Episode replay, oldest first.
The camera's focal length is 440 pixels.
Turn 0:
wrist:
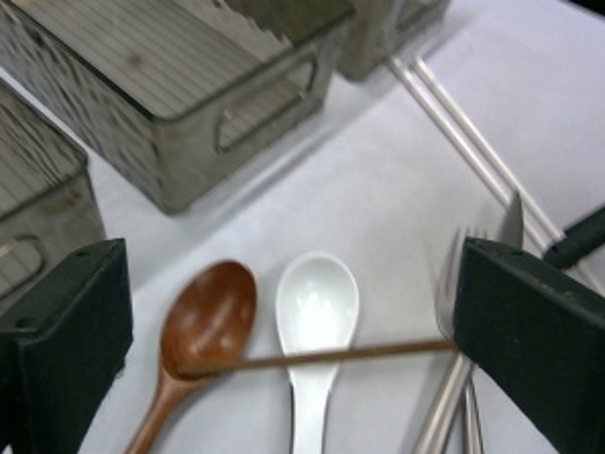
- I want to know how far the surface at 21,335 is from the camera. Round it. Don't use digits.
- six centimetres
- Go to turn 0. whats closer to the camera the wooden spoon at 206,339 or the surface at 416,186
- the wooden spoon at 206,339
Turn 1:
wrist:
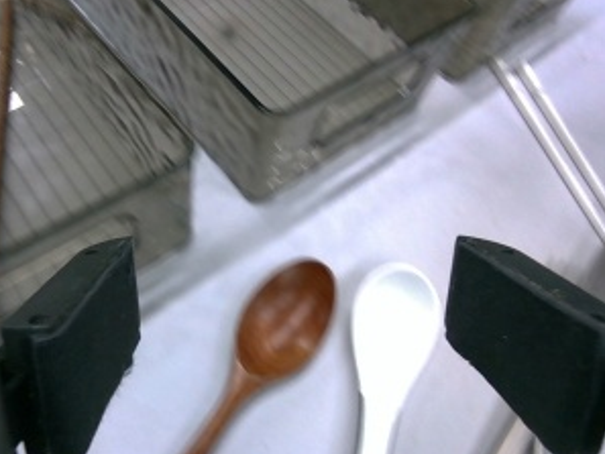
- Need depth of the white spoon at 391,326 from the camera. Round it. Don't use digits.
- twenty-two centimetres
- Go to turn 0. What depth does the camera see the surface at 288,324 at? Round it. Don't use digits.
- twenty-two centimetres
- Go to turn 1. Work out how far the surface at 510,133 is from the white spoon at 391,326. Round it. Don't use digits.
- eighteen centimetres
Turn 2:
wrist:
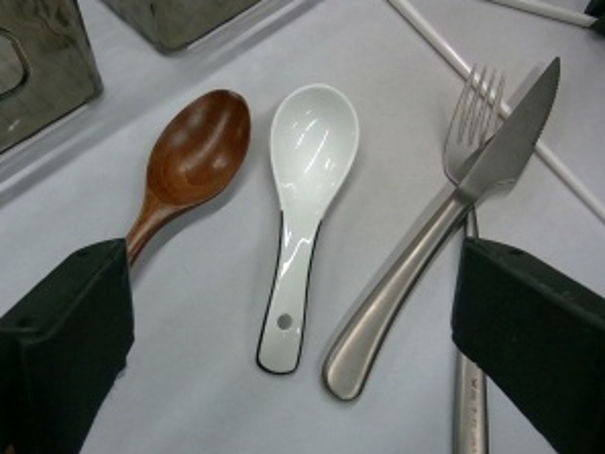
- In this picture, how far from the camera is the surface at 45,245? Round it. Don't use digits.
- eighteen centimetres
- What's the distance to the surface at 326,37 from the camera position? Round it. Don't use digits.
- twenty-seven centimetres
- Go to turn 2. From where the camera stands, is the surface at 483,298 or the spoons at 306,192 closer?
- the surface at 483,298
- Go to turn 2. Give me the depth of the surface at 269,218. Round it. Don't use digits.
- twenty-one centimetres
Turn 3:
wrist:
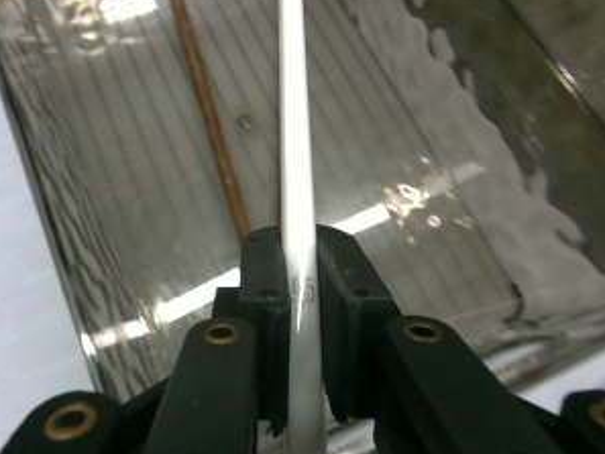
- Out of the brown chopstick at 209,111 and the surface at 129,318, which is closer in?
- the surface at 129,318
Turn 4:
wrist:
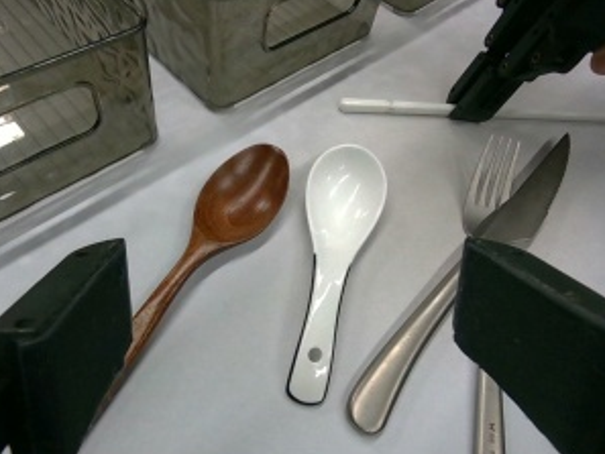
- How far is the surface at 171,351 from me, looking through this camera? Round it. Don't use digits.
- nineteen centimetres
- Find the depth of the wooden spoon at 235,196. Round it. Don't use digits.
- twenty-two centimetres
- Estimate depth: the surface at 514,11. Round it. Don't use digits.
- twenty-seven centimetres
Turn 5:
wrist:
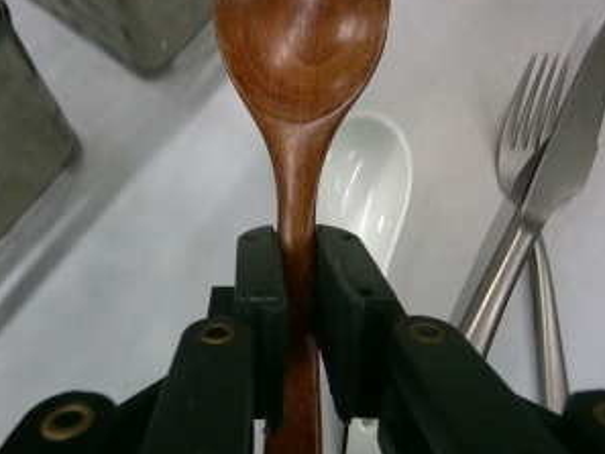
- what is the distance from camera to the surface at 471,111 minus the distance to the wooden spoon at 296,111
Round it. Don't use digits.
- thirteen centimetres
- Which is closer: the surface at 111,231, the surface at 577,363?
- the surface at 111,231
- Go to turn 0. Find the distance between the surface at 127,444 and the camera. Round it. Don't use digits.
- nineteen centimetres
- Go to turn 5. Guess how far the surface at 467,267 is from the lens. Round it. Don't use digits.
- twenty centimetres
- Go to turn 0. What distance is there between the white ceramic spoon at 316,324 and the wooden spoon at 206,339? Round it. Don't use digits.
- six centimetres
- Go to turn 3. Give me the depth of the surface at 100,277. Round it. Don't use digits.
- thirteen centimetres
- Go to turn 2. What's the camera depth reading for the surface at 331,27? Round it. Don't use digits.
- twenty-seven centimetres
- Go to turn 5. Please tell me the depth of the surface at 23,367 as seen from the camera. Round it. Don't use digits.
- fifteen centimetres
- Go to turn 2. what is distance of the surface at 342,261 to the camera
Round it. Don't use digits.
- twenty centimetres
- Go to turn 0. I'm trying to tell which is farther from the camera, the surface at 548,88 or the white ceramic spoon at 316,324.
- the surface at 548,88
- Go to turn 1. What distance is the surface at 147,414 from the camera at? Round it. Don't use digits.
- nineteen centimetres
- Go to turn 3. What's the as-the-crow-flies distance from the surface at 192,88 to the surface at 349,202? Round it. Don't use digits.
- nine centimetres
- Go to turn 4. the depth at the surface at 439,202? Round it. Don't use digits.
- twenty-six centimetres
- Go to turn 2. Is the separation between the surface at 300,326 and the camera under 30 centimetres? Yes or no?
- yes
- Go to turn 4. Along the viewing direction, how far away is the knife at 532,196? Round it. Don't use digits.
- twenty-six centimetres
